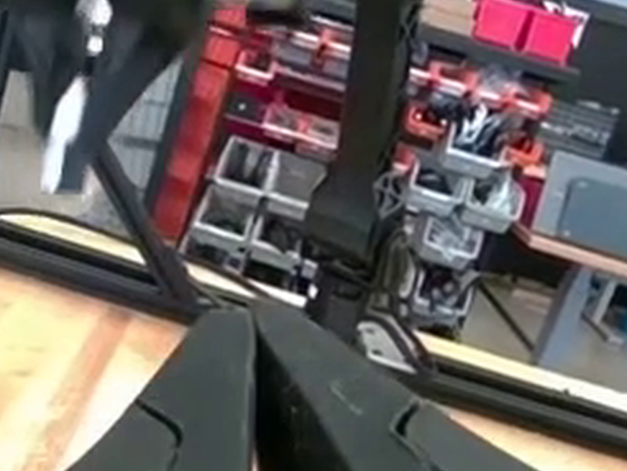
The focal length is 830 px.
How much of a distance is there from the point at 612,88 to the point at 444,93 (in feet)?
8.835

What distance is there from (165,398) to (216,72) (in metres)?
2.465

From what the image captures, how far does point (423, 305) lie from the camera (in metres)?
2.386

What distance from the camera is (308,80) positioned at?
236.2 cm

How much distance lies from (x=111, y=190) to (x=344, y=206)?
200mm

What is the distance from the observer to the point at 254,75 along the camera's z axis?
238.9cm

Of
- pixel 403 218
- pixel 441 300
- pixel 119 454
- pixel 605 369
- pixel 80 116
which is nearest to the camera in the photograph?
pixel 119 454

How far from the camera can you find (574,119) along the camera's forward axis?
4676mm

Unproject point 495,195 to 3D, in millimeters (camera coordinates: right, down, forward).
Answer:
(474, -111, 2347)

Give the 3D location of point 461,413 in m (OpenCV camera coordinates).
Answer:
(0.123, 0.153, 0.761)

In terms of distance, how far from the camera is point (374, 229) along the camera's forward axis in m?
0.707

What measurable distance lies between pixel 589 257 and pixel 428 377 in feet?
5.573

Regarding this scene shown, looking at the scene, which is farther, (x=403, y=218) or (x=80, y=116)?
(x=403, y=218)

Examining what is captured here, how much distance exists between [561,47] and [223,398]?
2.416 meters

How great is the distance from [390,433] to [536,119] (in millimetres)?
2371

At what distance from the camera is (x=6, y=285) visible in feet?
2.250

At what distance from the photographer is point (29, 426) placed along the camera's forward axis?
0.496m

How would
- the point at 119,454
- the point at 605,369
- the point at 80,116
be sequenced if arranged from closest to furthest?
the point at 119,454 → the point at 80,116 → the point at 605,369

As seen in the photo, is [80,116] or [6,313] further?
[6,313]

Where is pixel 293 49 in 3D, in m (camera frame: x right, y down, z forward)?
(-0.064, -0.527, 2.354)

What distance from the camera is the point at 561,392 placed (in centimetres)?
84.9

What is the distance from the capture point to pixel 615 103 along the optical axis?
15.358 ft
